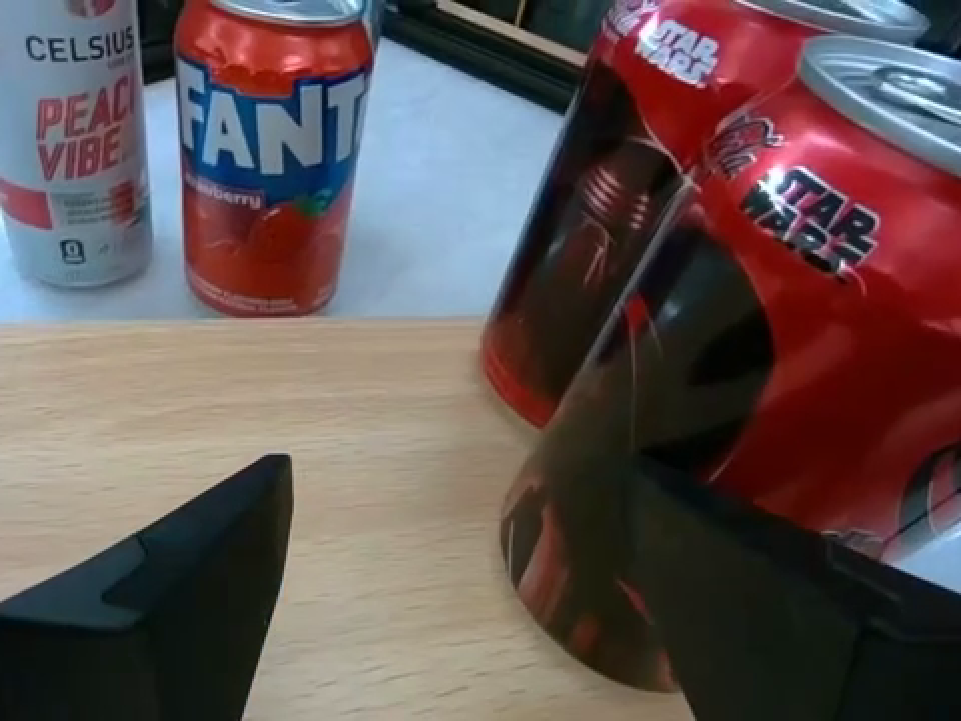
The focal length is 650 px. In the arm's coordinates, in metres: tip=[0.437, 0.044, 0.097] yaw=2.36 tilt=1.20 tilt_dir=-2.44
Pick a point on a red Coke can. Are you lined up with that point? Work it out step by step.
Red Coke can: at (803, 369)
Going straight down, the gripper lands at: (385, 630)
Gap right in the picture ≈ 0.036 m
Gap up in the picture ≈ -0.005 m, ignoring height (the point only appears above the landing spot because of the viewpoint)
Picture right, in the arm's axes = (cos(yaw), sin(yaw)) = (cos(2.36), sin(2.36)) = (-0.710, 0.704)
Picture up, in the arm's axes = (-sin(yaw), cos(yaw)) = (-0.704, -0.710)
Move = gap right × picture right + gap up × picture up = 0.036 × (-0.710, 0.704) + (-0.005) × (-0.704, -0.710) = (-0.022, 0.029) m
New position = tip + move = (0.437, 0.044) + (-0.022, 0.029) = (0.415, 0.073) m
Length of the move = √((-0.022)² + 0.029²) = 0.036 m
Lined up (within 0.02 m)? 0.036 ≥ 0.02, so no
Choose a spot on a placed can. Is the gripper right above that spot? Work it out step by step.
Placed can: at (271, 57)
Going straight down, the gripper lands at: (385, 630)
Gap right in the picture ≈ -0.052 m
Gap up in the picture ≈ 0.136 m
Picture right, in the arm's axes = (cos(yaw), sin(yaw)) = (cos(2.36), sin(2.36)) = (-0.710, 0.704)
Picture up, in the arm's axes = (-sin(yaw), cos(yaw)) = (-0.704, -0.710)
Move = gap right × picture right + gap up × picture up = -0.052 × (-0.710, 0.704) + 0.136 × (-0.704, -0.710) = (-0.059, -0.133) m
New position = tip + move = (0.437, 0.044) + (-0.059, -0.133) = (0.378, -0.089) m
Length of the move = √((-0.059)² + (-0.133)²) = 0.145 m
Lined up (within 0.02 m)? 0.145 ≥ 0.02, so no
